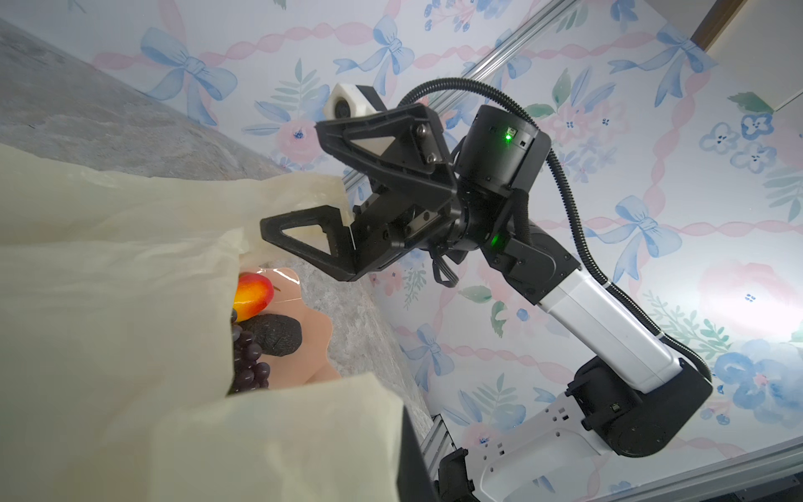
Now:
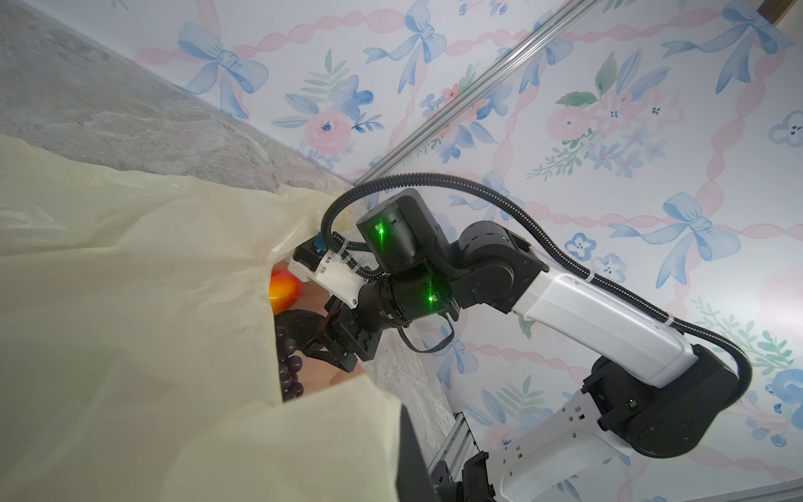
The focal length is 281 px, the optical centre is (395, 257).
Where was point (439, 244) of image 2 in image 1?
moved
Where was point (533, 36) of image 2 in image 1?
[495, 52]
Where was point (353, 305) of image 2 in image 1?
moved
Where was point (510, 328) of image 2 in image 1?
[483, 328]
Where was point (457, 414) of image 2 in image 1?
[435, 416]
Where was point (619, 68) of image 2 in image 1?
[572, 83]
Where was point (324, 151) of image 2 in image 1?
[297, 159]
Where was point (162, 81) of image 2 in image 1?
[123, 86]
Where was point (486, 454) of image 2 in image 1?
[465, 451]
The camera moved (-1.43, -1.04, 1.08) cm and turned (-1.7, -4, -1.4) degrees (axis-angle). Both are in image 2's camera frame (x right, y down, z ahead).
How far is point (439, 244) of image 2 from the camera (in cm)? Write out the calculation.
Match in image 1: it moved, so can't triangulate
Estimated depth ≈ 28.1 cm
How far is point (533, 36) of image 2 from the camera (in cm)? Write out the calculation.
Match in image 1: (495, 52)
Lens distortion: small, but non-square pixels can throw off triangulation
Estimated depth ≈ 73.8 cm
